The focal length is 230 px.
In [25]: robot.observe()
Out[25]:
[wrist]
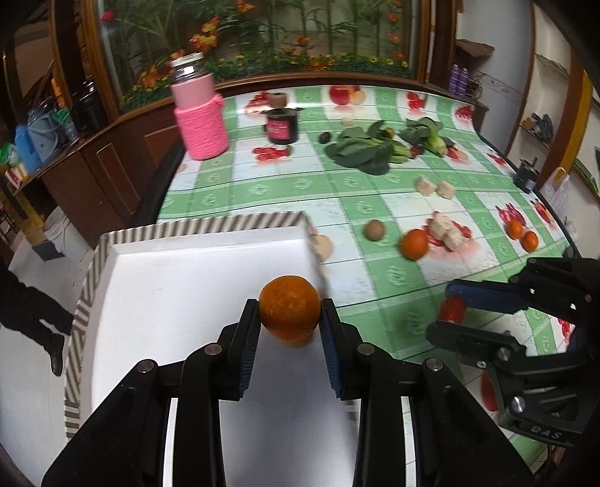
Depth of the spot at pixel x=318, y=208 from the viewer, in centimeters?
27
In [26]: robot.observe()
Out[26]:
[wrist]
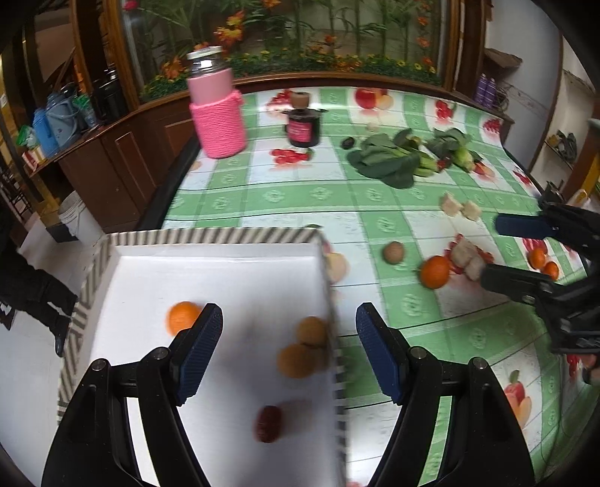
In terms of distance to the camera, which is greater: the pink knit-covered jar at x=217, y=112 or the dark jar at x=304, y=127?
dark jar
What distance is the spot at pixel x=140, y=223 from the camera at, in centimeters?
26
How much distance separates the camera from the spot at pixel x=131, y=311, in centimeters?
18
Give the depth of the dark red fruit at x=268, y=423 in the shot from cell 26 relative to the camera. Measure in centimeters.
12
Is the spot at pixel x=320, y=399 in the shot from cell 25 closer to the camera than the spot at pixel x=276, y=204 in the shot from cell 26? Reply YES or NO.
YES
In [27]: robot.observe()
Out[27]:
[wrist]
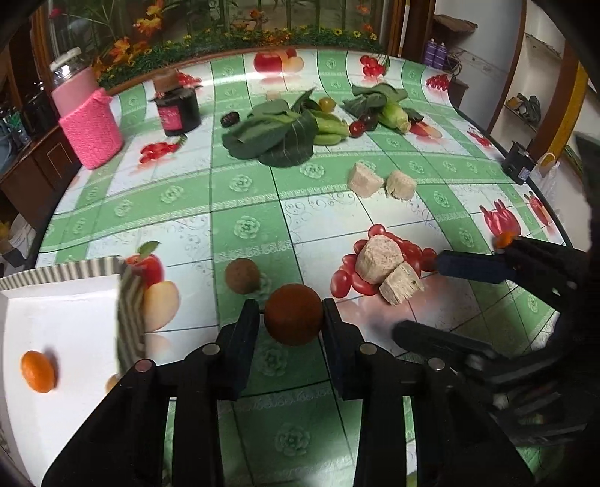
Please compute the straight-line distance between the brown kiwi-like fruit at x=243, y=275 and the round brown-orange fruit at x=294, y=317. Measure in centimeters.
5
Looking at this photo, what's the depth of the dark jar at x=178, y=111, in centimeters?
23
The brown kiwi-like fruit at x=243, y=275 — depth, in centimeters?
13
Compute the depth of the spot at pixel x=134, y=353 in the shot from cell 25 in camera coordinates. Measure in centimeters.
15
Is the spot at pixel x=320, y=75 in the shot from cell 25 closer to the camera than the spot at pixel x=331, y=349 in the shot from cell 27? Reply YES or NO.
NO
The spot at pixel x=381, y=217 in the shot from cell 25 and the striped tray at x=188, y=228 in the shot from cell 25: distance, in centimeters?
22
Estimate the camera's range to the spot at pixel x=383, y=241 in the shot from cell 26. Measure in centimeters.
23
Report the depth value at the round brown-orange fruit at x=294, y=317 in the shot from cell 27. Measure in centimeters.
10
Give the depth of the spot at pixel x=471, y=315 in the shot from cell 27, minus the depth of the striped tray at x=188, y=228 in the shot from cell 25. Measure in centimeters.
-8
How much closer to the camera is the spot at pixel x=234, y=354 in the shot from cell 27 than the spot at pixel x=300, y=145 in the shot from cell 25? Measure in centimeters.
30
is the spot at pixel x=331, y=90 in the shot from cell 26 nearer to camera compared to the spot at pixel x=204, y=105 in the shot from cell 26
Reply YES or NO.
NO
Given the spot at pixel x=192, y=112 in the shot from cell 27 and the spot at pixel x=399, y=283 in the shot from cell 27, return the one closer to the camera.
spot at pixel x=399, y=283 in the shot from cell 27
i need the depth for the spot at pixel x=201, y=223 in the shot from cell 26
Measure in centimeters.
26
